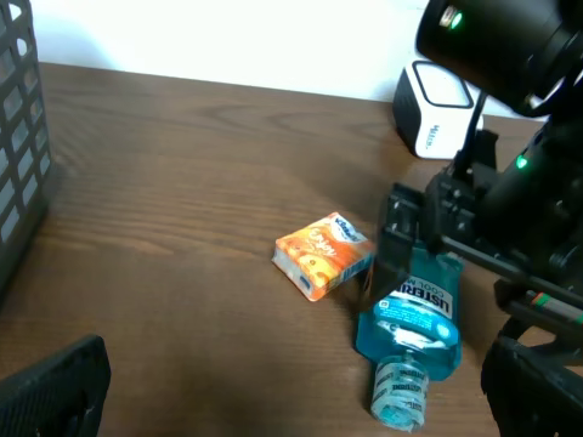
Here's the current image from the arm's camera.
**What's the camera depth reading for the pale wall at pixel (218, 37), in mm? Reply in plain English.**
About 547mm.

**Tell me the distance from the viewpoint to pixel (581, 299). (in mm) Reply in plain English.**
I'd estimate 190mm.

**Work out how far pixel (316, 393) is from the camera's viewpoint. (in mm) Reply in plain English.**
About 255mm from the camera.

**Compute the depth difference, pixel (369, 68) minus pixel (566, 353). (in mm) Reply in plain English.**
It's 376mm deeper.

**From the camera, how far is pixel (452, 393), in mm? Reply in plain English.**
It's 270mm away.

